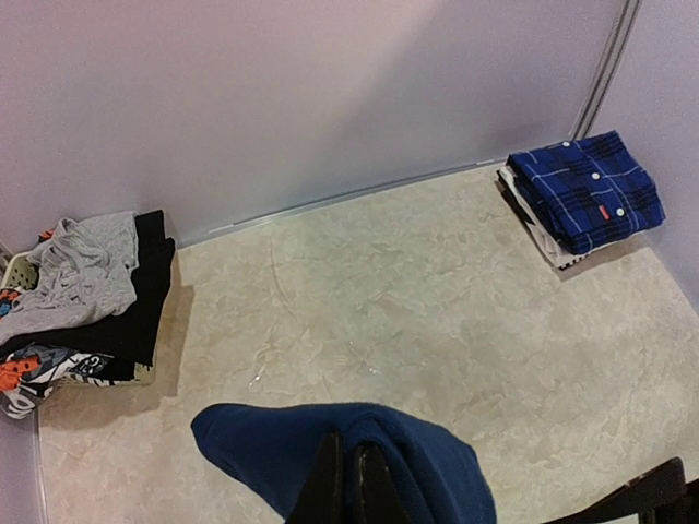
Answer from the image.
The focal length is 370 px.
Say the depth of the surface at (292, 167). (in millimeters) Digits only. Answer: 560
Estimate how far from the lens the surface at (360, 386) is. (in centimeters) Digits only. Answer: 43.9
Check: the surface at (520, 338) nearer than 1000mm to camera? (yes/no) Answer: Yes
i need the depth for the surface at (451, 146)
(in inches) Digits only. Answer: 25.3
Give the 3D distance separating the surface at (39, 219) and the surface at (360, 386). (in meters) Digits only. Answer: 0.534
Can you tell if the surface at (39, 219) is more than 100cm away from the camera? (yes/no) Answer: No
